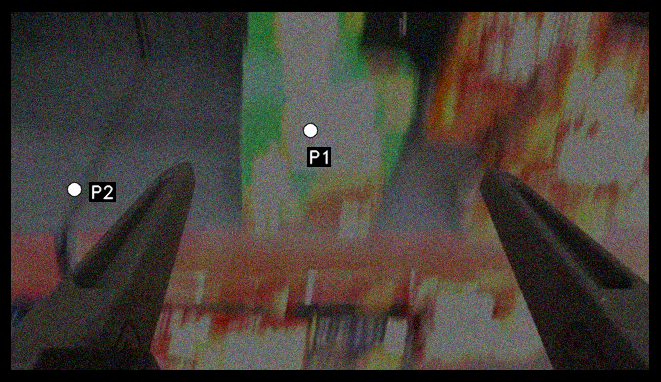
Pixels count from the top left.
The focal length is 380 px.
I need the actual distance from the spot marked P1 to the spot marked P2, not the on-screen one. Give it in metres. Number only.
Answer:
0.225
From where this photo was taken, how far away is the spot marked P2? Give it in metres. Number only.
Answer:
0.321
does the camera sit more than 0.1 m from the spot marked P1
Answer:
Yes.
